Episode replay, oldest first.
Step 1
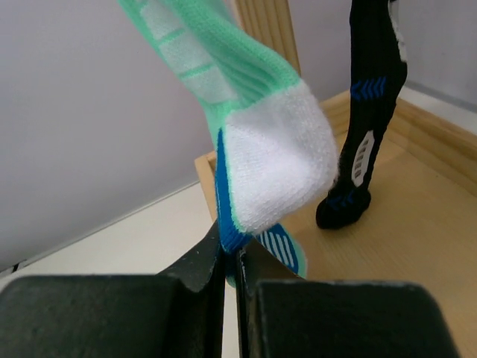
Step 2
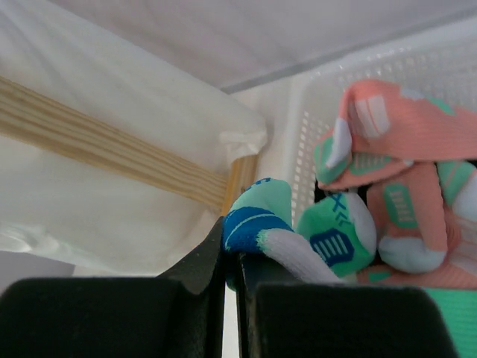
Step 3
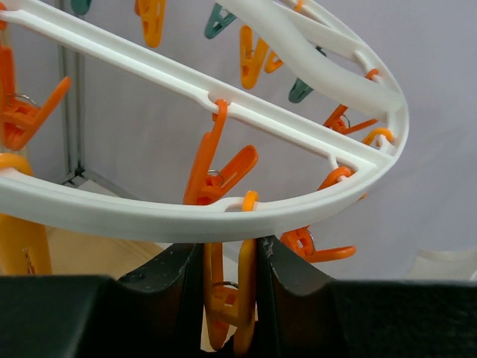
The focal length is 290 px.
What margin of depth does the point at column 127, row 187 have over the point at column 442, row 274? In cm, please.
Approximately 38.5 centimetres
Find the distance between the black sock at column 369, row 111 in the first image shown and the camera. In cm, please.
Approximately 21.2 centimetres
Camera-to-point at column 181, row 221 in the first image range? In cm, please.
Approximately 35.6 centimetres
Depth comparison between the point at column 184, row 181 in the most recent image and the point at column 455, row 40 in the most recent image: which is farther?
The point at column 184, row 181 in the most recent image
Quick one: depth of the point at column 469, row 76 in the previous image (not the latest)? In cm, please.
Approximately 29.2 centimetres
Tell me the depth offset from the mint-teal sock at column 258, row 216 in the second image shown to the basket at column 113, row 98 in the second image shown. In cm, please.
Approximately 22.7 centimetres
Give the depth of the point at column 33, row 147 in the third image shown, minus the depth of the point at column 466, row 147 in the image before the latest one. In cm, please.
32.2 centimetres
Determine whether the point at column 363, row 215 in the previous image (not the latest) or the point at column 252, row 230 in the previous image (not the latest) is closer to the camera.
The point at column 252, row 230 in the previous image (not the latest)
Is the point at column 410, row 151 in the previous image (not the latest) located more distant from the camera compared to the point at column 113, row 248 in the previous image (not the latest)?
No
